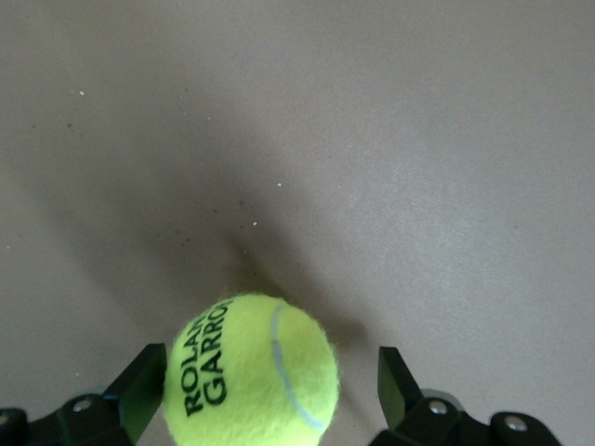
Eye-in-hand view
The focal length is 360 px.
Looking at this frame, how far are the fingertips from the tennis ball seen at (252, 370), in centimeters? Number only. 5.6
